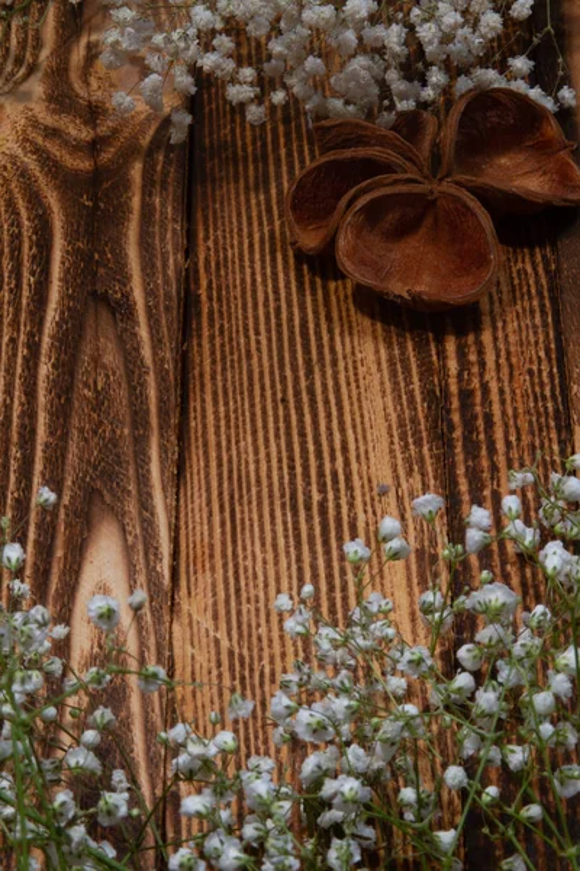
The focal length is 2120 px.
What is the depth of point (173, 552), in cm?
44.9
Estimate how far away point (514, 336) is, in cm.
45.6
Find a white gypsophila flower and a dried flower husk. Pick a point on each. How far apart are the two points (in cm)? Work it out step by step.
White gypsophila flower: at (493, 601), depth ~ 38.5 cm
Dried flower husk: at (419, 244), depth ~ 45.8 cm
Difference in the image plane ~ 7.2 cm
Depth difference = 45.8 - 38.5 = 7.3 cm
Total distance = sqrt(difference in the image plane**2 + depth difference**2) = sqrt(7.2**2 + 7.3**2) = 10.3 cm
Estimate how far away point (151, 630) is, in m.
0.44
